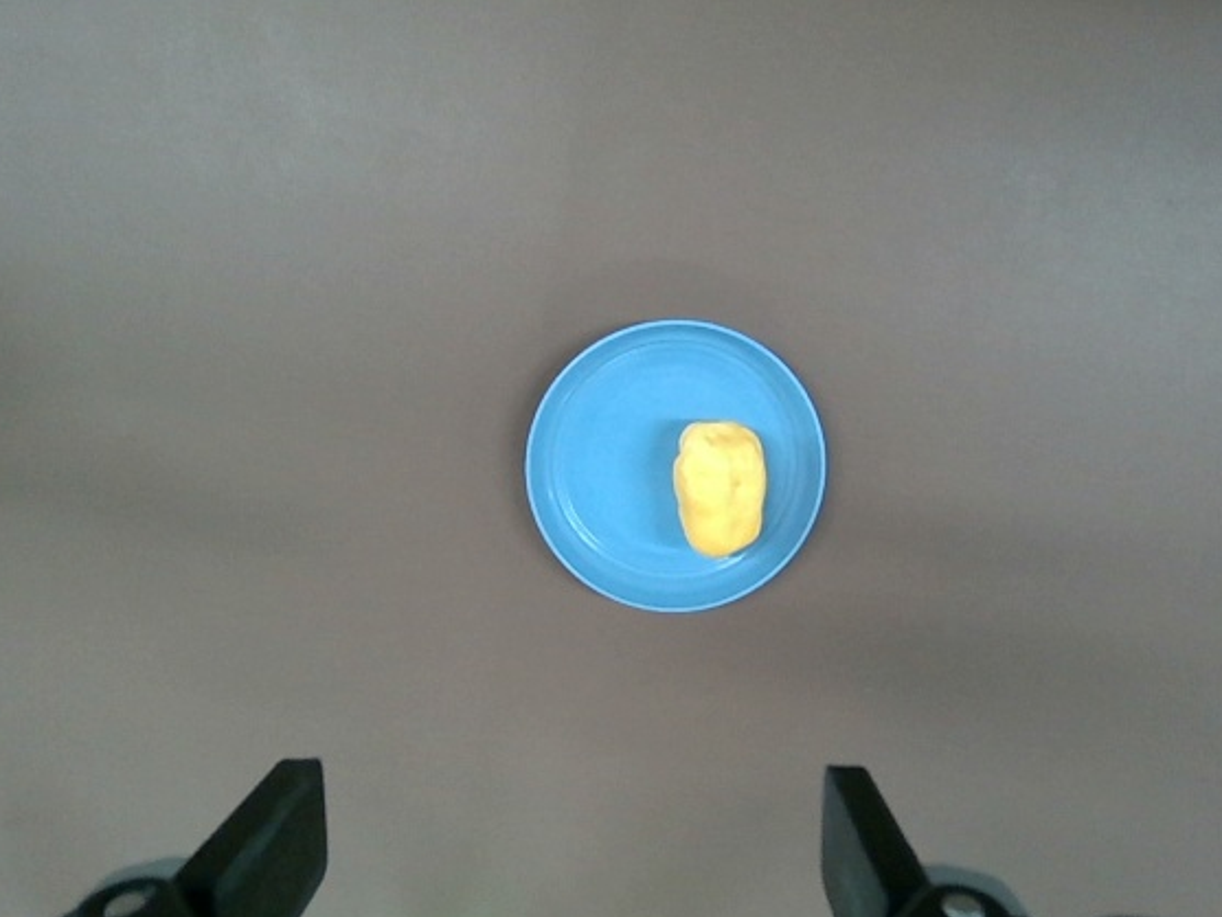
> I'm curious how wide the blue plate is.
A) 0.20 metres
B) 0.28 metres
A
